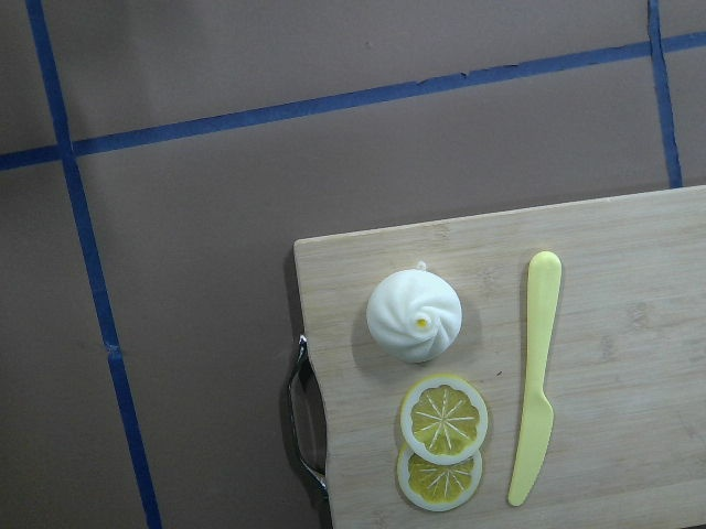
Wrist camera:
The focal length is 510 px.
Operator: What's the straight distance from pixel column 43, row 396 over to pixel column 571, row 438? (in centimetres) Return JSON.
Robot: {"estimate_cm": 35.8}
Operator: how far is pixel column 575, row 488 from pixel column 36, row 472 in real life
(in centimetres) Return JSON.
Robot: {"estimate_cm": 36.7}
Operator: Depth estimate for pixel column 575, row 488, please. (in centimetres) Return JSON.
Robot: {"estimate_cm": 35.1}
Operator: how far between pixel column 575, row 110 and pixel column 628, row 120
(in centimetres) Return JSON.
Robot: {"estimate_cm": 3.8}
Operator: depth of pixel column 205, row 292
(in centimetres) Return JSON.
Robot: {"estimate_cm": 34.5}
Operator: From where this photo was taken, how far away is pixel column 36, row 472? (in centimetres) Return JSON.
Robot: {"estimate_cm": 34.6}
